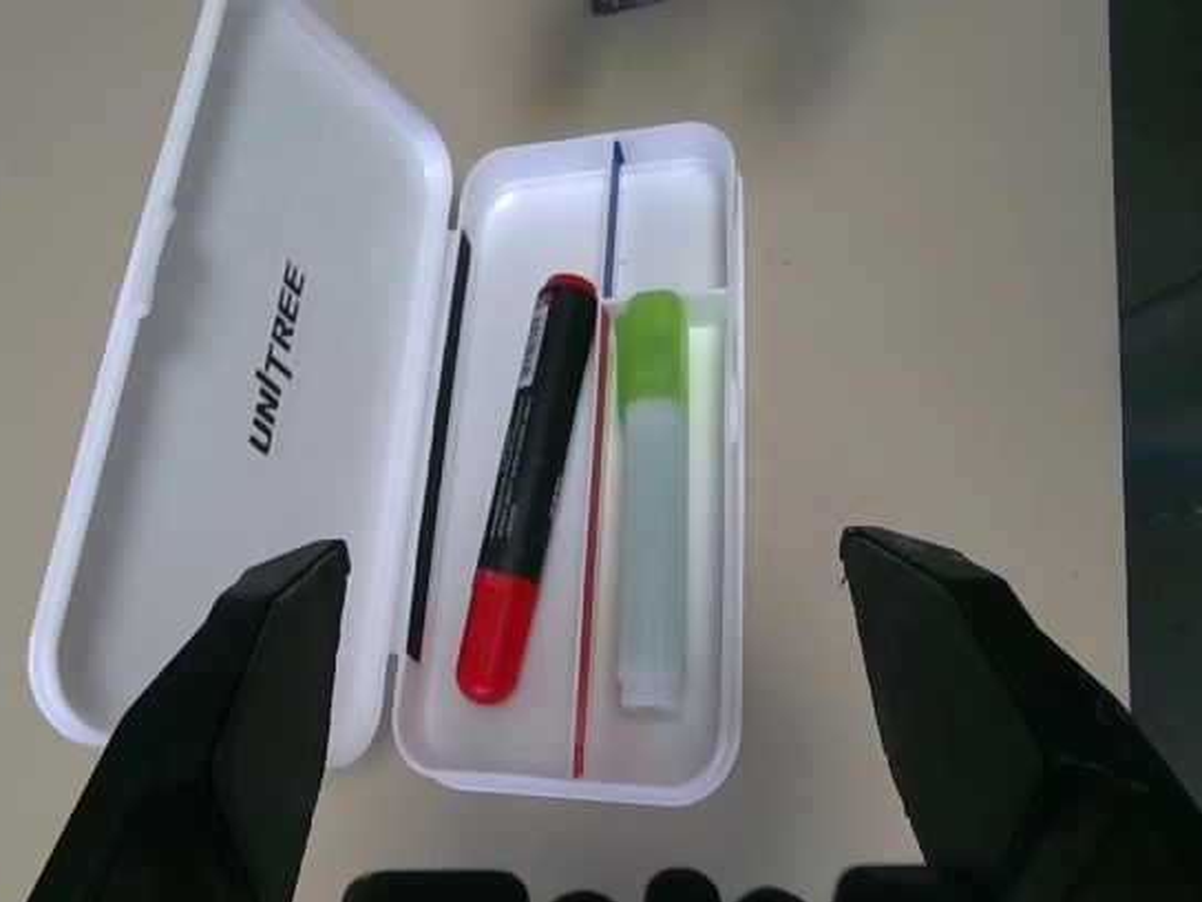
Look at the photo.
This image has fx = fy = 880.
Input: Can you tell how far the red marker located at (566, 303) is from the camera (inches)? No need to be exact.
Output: Around 10 inches.
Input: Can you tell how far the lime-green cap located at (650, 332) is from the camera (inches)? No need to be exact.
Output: Around 9 inches.
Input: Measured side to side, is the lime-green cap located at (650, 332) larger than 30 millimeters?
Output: No.
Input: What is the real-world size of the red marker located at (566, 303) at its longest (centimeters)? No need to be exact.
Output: It's 13 centimeters long.
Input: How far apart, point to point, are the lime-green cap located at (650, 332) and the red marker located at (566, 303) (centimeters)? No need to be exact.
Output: Looks like 3 centimeters.
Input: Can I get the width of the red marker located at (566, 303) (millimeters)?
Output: Approximately 16 millimeters.
